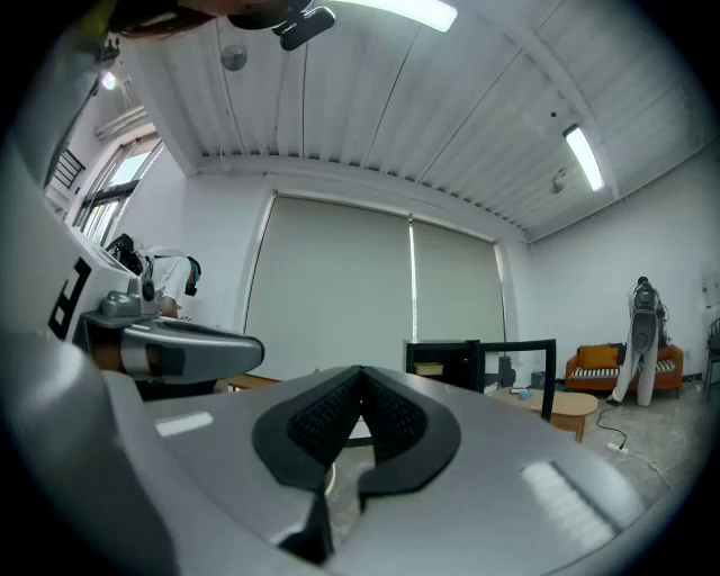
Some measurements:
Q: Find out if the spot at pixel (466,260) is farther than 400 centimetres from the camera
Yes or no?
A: No.
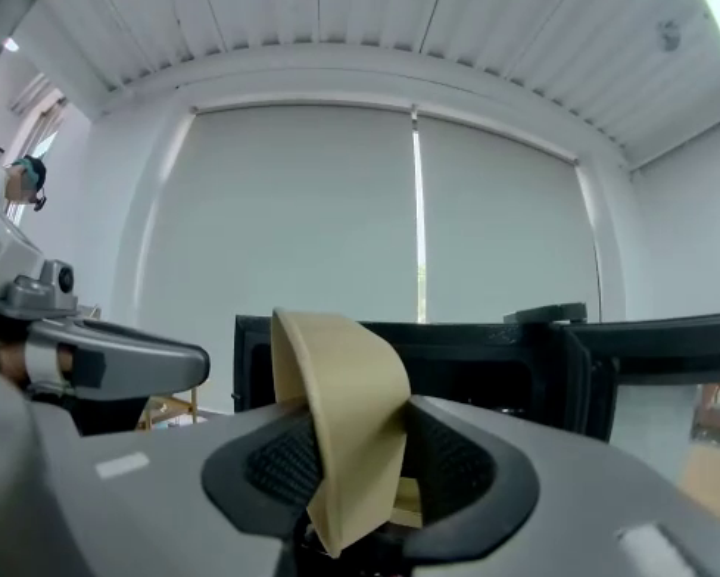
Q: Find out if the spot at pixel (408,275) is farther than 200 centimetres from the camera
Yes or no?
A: No.
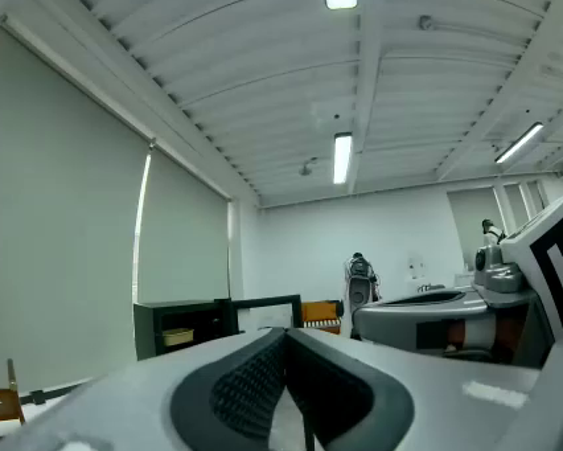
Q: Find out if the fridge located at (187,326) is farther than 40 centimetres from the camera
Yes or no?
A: Yes.
